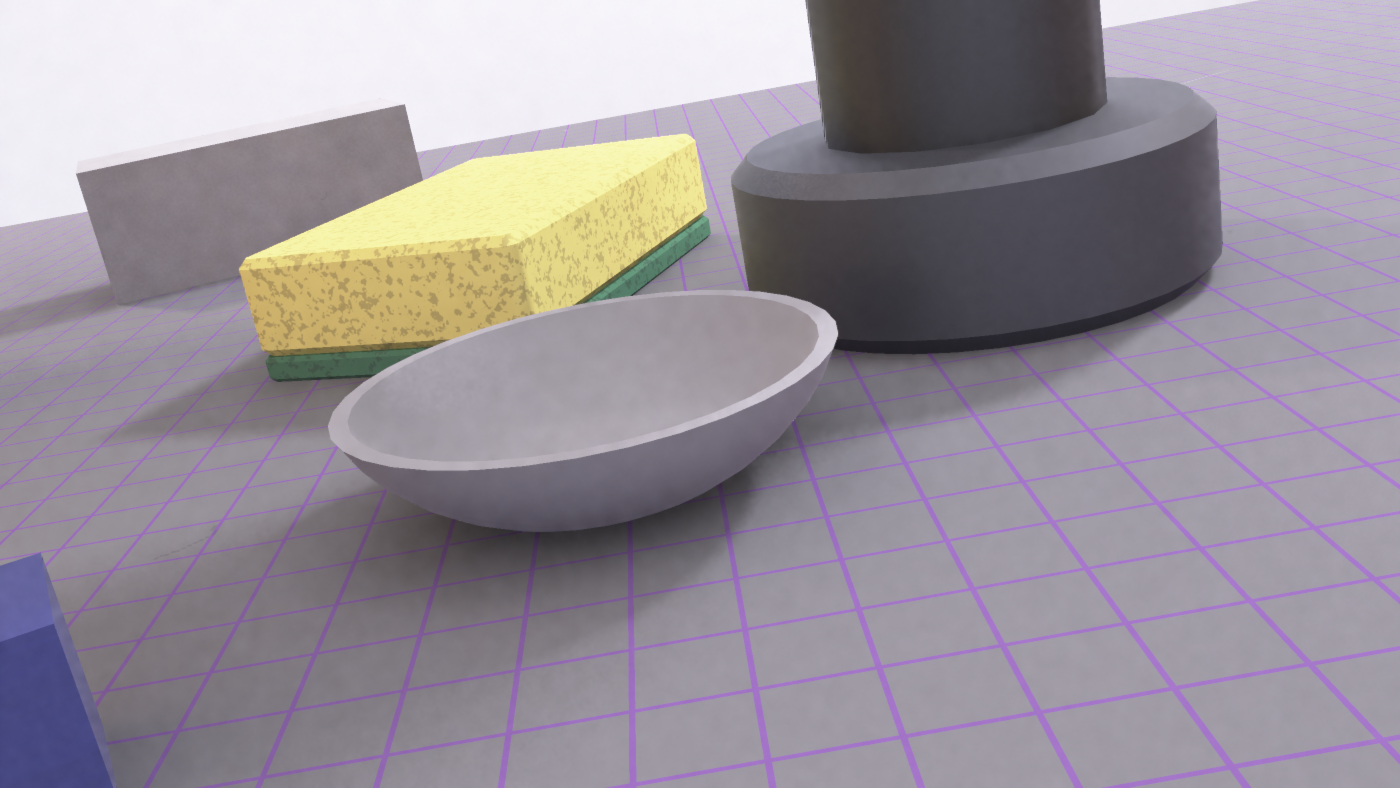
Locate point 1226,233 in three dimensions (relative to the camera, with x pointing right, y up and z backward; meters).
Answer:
(0.115, 0.035, -0.300)

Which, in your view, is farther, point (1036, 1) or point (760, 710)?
point (1036, 1)

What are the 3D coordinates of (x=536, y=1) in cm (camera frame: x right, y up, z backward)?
(-36.5, 87.7, -307.2)

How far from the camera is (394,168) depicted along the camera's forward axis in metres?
0.463

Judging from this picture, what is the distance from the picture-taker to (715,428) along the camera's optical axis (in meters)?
0.186

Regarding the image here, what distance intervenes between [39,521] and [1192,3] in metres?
3.391

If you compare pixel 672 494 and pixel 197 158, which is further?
pixel 197 158

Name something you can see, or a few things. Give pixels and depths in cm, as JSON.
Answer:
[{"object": "block", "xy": [239, 192], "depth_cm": 44.5}, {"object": "bowl", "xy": [588, 403], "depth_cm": 24.7}]

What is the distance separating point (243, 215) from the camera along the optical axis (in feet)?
1.468

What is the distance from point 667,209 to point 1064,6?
0.128 metres

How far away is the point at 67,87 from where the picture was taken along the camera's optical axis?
9.880 feet

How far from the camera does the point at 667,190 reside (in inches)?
14.05

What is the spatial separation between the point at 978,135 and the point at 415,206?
0.147 m

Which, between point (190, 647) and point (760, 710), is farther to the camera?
point (190, 647)

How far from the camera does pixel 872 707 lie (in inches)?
5.87

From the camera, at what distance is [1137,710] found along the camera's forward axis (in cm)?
14.0

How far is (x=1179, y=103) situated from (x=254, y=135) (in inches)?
11.77

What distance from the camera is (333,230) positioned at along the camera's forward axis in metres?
0.326
